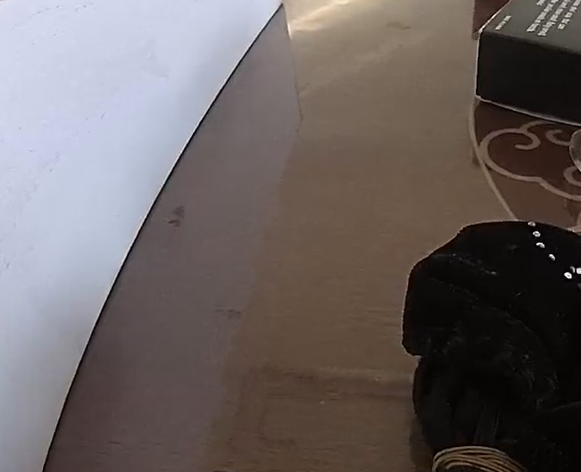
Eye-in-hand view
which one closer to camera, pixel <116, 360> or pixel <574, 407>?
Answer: pixel <574, 407>
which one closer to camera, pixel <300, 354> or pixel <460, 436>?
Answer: pixel <460, 436>
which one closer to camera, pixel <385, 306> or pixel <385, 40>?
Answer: pixel <385, 306>
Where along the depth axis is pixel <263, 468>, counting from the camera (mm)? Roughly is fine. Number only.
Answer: 125
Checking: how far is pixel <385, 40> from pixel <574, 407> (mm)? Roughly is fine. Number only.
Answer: 242
